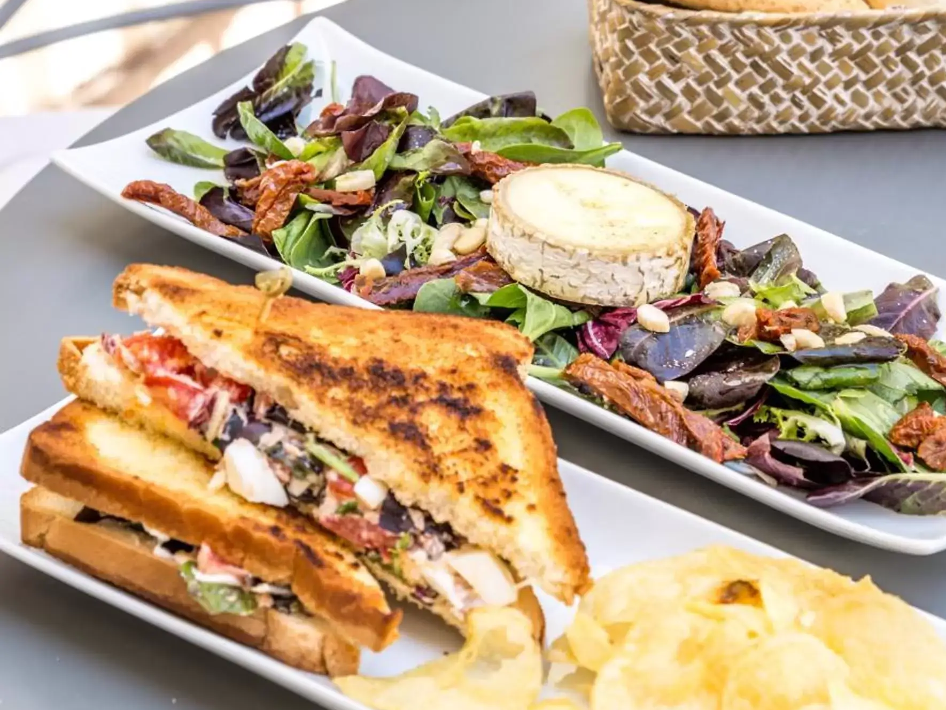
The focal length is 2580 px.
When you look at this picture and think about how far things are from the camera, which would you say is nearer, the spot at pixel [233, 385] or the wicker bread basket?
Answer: spot at pixel [233, 385]
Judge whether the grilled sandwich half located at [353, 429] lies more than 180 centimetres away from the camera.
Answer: no
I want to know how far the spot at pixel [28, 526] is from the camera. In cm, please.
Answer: 73.4
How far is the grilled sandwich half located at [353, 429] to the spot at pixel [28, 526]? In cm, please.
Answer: 9.7
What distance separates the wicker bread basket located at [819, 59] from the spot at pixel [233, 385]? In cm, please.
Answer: 30.2
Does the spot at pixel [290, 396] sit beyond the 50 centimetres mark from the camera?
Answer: yes
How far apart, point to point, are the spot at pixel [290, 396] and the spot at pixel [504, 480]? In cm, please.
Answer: 7.0
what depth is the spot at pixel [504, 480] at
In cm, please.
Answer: 74.1
